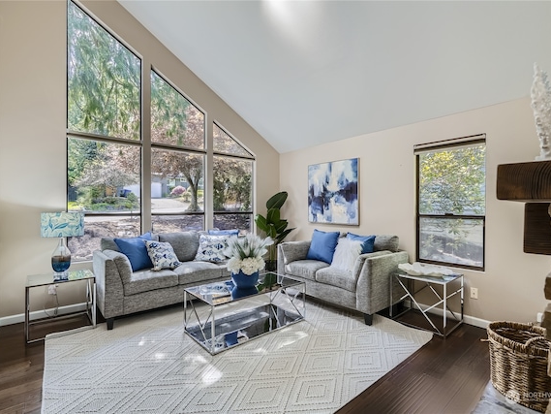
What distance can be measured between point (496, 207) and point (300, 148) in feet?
9.81

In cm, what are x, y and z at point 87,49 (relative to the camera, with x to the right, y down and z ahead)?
(-245, -204, 368)

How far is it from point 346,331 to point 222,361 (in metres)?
1.30

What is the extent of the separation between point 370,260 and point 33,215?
380cm

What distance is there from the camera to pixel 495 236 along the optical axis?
2.99 meters

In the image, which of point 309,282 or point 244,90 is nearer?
point 309,282

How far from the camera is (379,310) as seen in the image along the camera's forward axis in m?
3.16

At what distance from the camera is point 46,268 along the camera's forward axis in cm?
329

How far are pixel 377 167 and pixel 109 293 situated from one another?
356 cm

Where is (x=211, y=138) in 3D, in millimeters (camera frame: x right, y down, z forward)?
(-1072, -1151, 4787)

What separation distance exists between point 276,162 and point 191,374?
162 inches

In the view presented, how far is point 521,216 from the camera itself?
281cm

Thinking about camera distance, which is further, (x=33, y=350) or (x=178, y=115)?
(x=178, y=115)

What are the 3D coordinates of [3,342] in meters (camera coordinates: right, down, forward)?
(-2.58, 1.28, 2.65)

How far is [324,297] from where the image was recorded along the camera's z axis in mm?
3474

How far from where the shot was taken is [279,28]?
3.26 metres

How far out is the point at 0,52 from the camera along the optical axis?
119 inches

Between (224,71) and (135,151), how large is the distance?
175cm

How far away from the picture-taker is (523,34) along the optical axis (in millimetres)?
2363

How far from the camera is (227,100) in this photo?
488 cm

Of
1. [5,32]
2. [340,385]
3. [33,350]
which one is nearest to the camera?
[340,385]

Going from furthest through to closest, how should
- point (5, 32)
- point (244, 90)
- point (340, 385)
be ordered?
1. point (244, 90)
2. point (5, 32)
3. point (340, 385)
